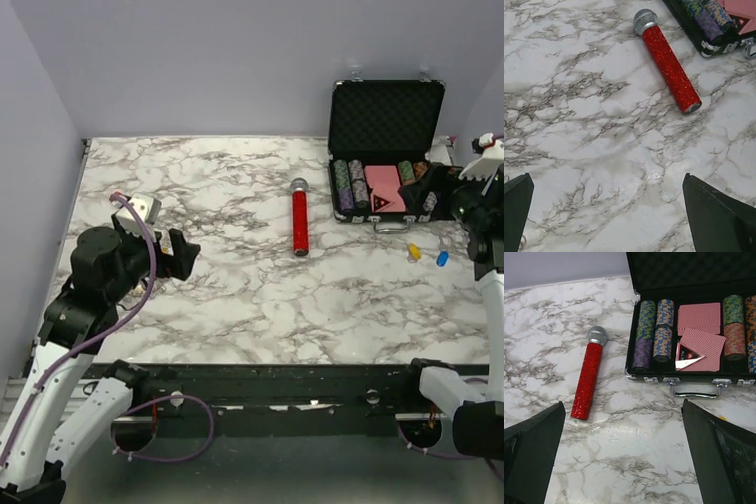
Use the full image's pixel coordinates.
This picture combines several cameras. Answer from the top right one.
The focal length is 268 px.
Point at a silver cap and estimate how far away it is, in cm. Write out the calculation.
Location: (645, 20)
Opposite edges: (633, 27), (654, 13)
Size in the image = sqrt((654 - 633)^2 + (27 - 13)^2) = 25 px
True size ≈ 4.9 cm
Distance = focal length * true size / size in the image = 268 * 4.9 / 25 = 52.5 cm
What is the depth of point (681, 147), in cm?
47.8
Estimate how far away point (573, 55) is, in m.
0.52
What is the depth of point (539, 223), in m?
0.39
